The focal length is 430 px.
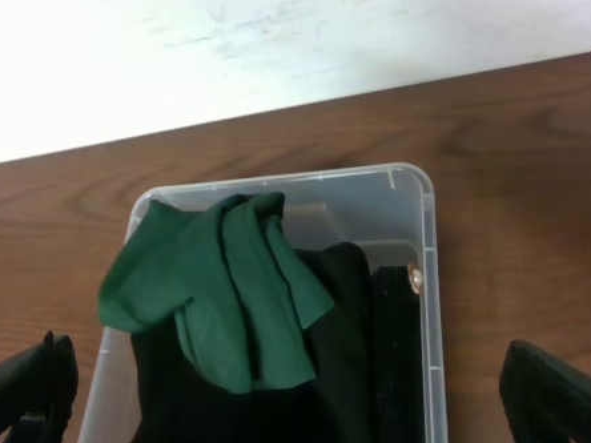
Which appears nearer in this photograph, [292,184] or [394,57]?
[292,184]

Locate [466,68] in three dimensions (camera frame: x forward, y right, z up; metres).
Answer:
(0.498, 0.198, 0.177)

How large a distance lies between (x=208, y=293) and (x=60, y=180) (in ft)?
1.579

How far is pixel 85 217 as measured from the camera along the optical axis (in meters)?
0.619

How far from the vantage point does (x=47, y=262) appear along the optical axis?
0.608 metres

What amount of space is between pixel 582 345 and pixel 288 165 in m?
0.351

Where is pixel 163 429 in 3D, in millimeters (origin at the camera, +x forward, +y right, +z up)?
(325, -100, -157)

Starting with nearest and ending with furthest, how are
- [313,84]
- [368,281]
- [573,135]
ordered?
1. [368,281]
2. [573,135]
3. [313,84]

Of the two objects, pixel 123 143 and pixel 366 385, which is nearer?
pixel 366 385

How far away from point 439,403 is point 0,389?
0.265m

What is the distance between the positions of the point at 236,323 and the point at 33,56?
1.423ft

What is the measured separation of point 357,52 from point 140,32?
9.50 inches

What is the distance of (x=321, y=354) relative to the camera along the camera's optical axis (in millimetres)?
304

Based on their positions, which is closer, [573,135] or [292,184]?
[292,184]

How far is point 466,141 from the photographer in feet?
1.558

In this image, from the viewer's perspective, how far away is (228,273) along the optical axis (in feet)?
1.036

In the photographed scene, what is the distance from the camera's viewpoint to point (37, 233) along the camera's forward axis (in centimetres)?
63.7

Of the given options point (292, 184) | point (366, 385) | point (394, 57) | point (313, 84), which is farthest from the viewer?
point (313, 84)

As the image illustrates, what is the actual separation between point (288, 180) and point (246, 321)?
0.454 feet

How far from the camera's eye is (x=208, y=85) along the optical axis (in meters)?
0.542

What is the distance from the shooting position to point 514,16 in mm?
431

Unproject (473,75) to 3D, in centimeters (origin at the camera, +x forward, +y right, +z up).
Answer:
(50.4, 20.8, 17.1)

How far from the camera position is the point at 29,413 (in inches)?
3.15
